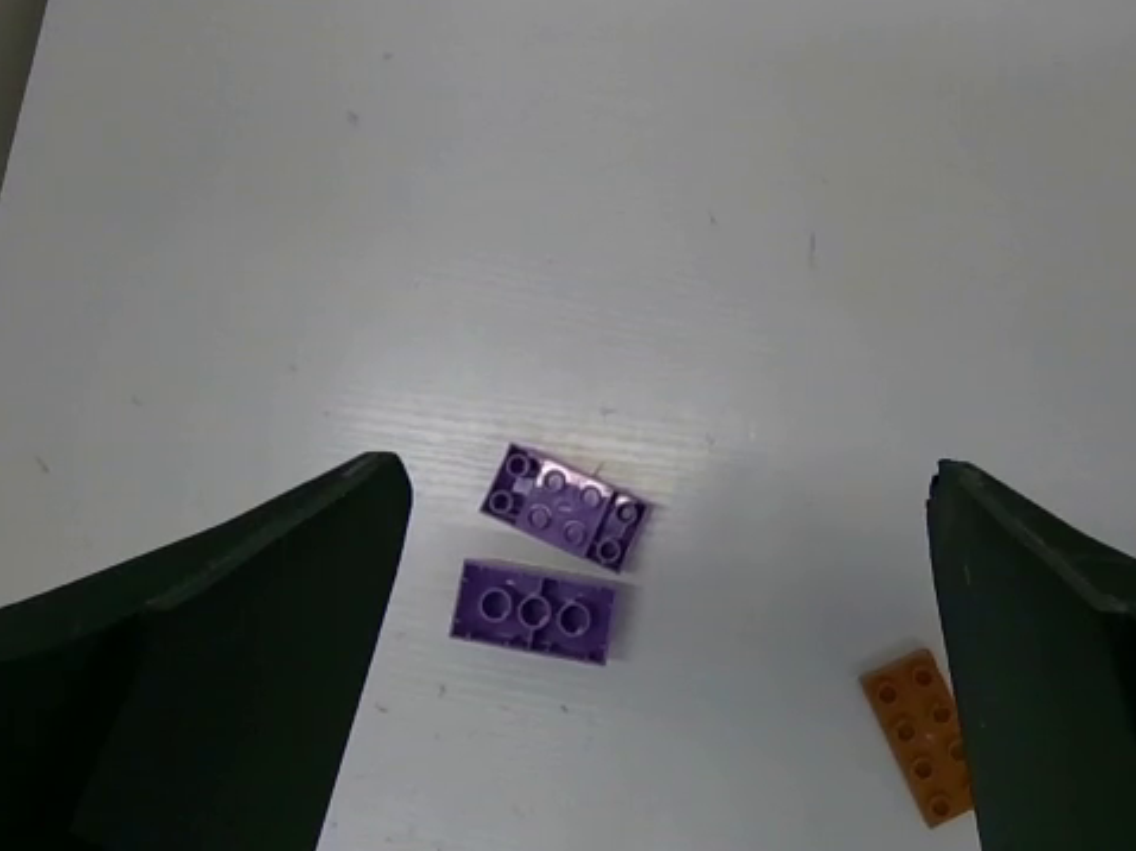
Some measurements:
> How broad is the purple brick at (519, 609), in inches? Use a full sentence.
To grasp the purple brick at (519, 609), the gripper must open about 1.2 in.
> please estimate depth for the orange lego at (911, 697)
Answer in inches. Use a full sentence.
The depth of the orange lego at (911, 697) is 14.9 in.
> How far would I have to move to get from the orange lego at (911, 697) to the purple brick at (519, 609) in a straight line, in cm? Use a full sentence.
The real-world distance between the orange lego at (911, 697) and the purple brick at (519, 609) is approximately 16.2 cm.
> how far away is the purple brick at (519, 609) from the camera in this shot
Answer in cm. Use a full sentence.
The purple brick at (519, 609) lies at roughly 36.9 cm from the camera.
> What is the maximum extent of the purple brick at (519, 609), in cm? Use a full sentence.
The maximum extent of the purple brick at (519, 609) is roughly 6.1 cm.
